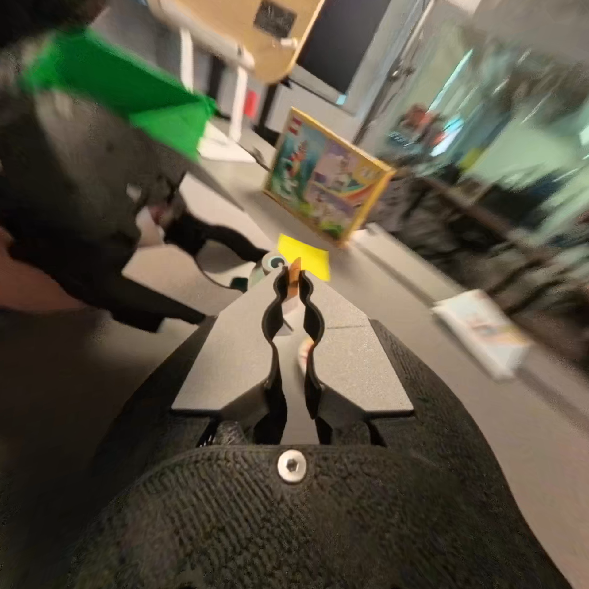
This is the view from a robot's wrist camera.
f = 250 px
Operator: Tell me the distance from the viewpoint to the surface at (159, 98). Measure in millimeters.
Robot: 371 mm.
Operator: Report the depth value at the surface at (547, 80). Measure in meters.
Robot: 3.931 m.
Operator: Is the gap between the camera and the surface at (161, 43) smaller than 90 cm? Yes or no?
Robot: No.
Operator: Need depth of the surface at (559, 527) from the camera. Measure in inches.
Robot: 8.4 in.
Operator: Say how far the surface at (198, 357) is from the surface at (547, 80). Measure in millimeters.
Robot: 6552 mm.
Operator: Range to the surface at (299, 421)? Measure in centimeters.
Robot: 19.0 cm.
